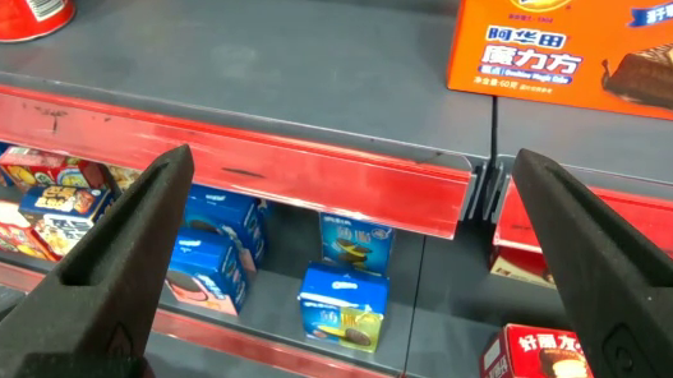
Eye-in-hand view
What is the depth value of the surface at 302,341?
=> 56 cm from the camera.
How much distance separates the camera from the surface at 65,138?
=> I'd estimate 28 cm.
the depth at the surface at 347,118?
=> That's 24 cm.
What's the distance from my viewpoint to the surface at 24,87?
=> The surface at 24,87 sits about 28 cm away.
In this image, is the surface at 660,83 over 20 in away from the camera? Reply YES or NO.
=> NO
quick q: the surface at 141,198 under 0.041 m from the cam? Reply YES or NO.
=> NO
